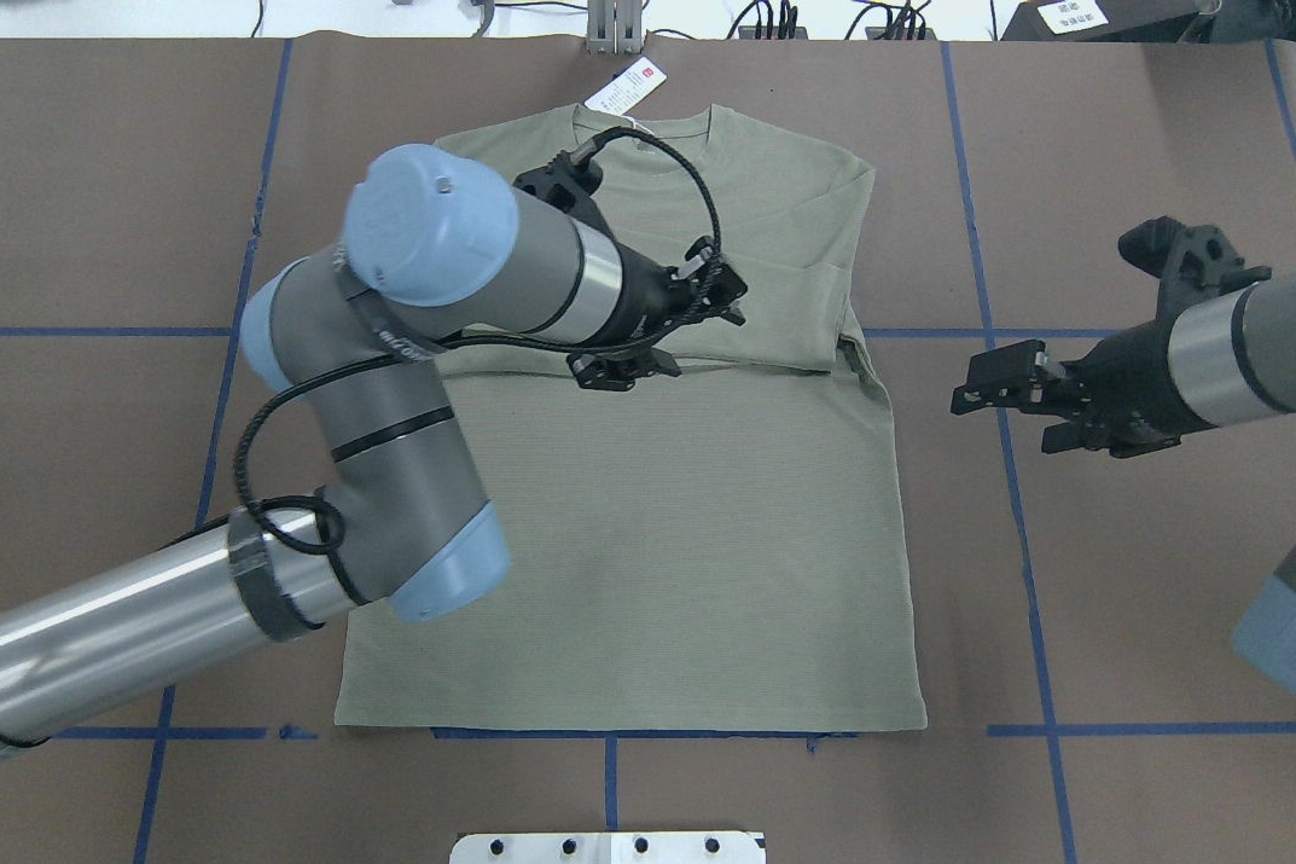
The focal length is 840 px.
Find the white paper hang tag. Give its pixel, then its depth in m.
(635, 81), 1.017 m
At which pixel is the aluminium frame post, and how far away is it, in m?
(615, 27), 0.989 m
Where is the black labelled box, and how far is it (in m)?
(1051, 21), 1.106 m
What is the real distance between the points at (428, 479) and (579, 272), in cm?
14.4
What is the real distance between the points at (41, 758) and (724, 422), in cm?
68.8
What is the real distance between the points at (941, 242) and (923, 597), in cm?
40.0
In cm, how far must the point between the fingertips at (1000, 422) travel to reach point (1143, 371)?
16.3
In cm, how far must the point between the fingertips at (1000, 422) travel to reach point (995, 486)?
19.2
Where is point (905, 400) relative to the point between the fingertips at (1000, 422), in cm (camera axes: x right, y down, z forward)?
-1.2, -2.5, 20.1
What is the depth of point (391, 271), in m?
0.402
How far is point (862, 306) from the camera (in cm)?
91.6
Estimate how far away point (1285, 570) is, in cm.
48.3
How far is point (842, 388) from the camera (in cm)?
87.7
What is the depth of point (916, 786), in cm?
74.4
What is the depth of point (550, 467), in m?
0.844
